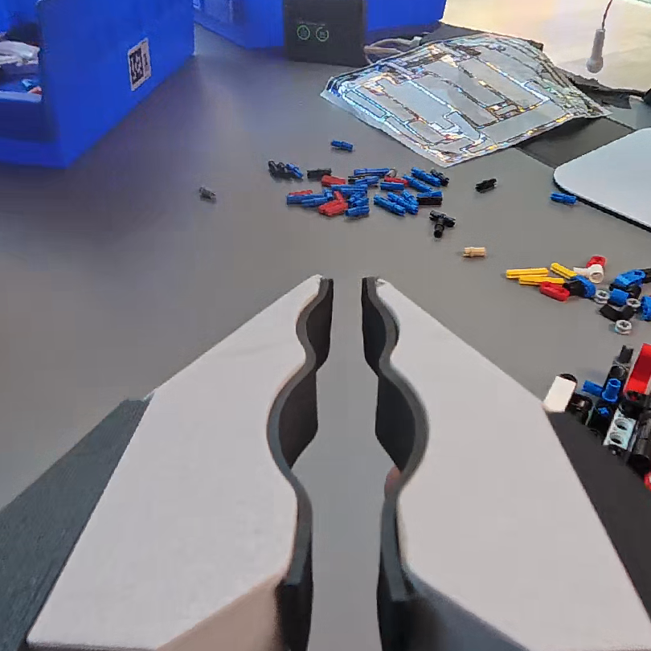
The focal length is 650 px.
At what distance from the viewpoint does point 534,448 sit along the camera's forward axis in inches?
3.39

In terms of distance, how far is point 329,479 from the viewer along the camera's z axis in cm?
24.2

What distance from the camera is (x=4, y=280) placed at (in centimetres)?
33.8

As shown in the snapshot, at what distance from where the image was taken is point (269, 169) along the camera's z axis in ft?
1.47

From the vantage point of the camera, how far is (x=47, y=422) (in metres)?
0.26

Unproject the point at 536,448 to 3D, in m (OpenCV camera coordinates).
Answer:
(0.029, 0.017, 0.086)

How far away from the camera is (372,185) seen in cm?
43.0

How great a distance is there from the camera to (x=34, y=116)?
401 mm

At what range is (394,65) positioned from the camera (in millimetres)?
565

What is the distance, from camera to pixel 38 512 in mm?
79
